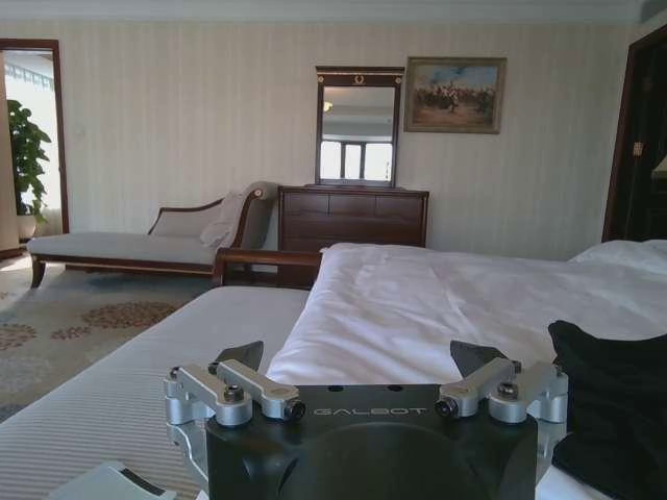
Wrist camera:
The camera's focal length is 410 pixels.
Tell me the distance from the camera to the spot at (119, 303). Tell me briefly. About 9.4 feet from the camera.
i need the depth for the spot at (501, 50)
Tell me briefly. Close to 10.9 feet.
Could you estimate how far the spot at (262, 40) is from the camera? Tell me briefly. 11.4 feet.
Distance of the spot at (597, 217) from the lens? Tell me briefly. Somewhere near 11.4 feet.
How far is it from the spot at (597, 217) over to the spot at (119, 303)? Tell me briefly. 12.6 feet or so.
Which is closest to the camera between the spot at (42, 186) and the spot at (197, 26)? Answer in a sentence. The spot at (197, 26) is closer.
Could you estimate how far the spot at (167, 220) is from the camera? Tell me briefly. Somewhere near 12.0 feet.
